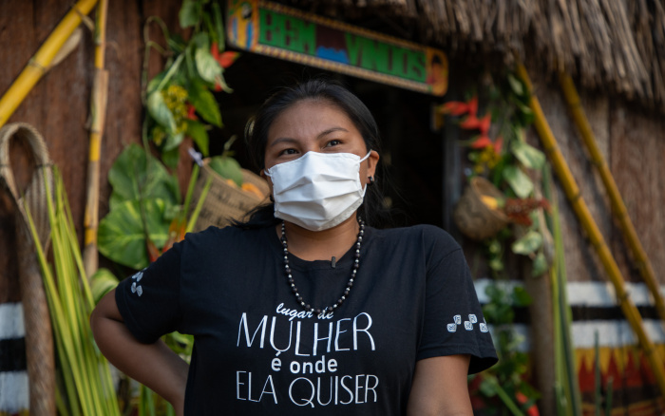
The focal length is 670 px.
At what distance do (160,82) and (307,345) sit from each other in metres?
1.34

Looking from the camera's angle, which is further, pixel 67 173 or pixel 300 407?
pixel 67 173

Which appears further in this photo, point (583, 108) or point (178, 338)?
point (583, 108)

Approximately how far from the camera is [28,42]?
2014 mm

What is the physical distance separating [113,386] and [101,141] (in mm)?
783

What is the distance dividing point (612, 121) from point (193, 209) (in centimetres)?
268

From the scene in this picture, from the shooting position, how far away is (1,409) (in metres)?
1.91

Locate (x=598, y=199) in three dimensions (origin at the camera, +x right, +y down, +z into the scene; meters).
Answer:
(1.50, -0.05, 3.76)

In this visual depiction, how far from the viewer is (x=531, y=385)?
326 centimetres

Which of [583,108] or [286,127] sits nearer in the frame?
[286,127]

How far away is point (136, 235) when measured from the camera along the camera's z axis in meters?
2.19

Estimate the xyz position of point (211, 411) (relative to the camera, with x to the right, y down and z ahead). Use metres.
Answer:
(-0.24, 0.41, 1.33)

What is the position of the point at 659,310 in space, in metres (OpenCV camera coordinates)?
(1.92, 0.60, 3.92)

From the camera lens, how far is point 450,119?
3262mm

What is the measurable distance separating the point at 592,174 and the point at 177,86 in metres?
2.46

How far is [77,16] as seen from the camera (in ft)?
6.89

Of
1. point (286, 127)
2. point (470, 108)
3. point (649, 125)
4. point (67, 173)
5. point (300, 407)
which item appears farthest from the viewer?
point (649, 125)

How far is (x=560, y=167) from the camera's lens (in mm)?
3461

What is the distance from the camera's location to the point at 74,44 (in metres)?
2.10

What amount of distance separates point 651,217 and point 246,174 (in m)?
2.84

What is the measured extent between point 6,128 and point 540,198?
7.71 feet

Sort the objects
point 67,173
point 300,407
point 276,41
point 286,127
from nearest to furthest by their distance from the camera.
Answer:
point 300,407, point 286,127, point 67,173, point 276,41

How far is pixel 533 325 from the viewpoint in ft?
10.6
